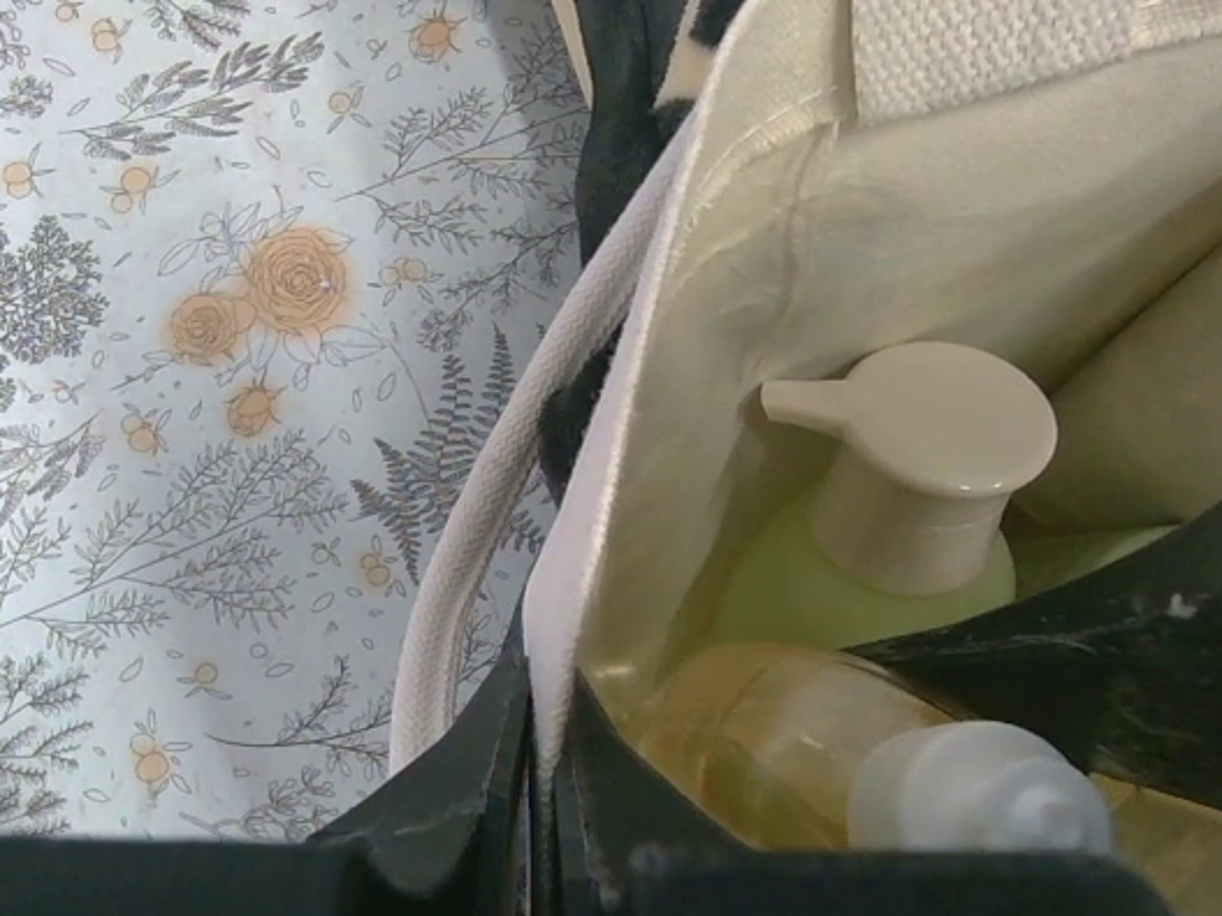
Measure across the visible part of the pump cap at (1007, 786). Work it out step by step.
True span ~ 3.3 cm
Edges: (852, 784), (1093, 788)
Span in the image = sqrt((1093 - 852)**2 + (788 - 784)**2) = 241 px
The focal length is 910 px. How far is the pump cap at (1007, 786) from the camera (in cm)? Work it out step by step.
Distance = focal length * true span / span in the image = 910 * 3.3 / 241 = 12.5 cm
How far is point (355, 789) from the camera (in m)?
0.356
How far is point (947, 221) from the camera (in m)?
0.186
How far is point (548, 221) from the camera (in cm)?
37.0
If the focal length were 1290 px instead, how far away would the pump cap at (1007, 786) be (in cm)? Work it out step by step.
Distance = focal length * true span / span in the image = 1290 * 3.3 / 241 = 17.7 cm
